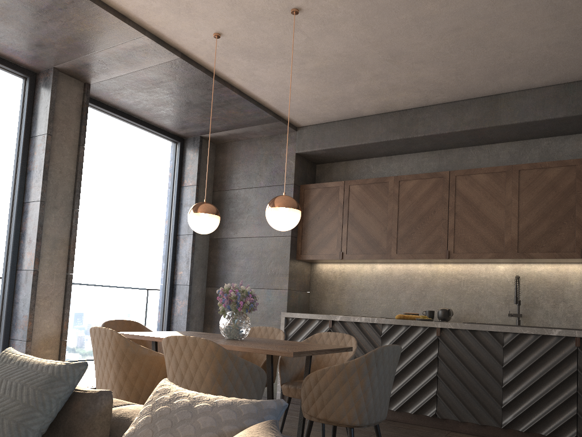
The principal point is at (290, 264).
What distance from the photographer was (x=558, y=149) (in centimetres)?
472

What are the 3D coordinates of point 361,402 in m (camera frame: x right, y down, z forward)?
(0.38, 0.73, 2.68)

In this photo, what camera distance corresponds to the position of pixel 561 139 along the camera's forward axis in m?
4.72

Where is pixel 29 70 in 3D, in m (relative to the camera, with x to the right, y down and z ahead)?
(-2.35, -1.74, 4.52)

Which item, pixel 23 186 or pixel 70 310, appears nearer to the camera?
pixel 23 186

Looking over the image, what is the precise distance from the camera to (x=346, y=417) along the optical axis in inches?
106

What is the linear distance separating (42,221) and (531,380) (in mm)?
4347

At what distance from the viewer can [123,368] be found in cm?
285

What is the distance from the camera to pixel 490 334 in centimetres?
432

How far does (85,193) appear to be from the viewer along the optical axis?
5.05 m

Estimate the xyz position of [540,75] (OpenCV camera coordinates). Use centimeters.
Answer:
(209, -158, 421)

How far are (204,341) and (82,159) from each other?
2.97 m

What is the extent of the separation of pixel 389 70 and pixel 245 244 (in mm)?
2589

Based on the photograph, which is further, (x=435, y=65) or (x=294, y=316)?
(x=294, y=316)

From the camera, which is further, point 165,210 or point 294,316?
point 165,210

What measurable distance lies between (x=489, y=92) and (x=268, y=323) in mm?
3226

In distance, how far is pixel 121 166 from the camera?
5.43 m

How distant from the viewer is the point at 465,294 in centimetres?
504

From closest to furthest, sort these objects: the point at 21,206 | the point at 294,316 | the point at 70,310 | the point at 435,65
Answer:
the point at 435,65 < the point at 21,206 < the point at 70,310 < the point at 294,316

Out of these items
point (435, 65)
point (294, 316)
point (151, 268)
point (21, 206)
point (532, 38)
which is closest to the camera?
point (532, 38)

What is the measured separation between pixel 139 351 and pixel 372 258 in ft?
9.76

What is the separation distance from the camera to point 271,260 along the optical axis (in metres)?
5.72

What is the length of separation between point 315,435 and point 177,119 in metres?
3.64
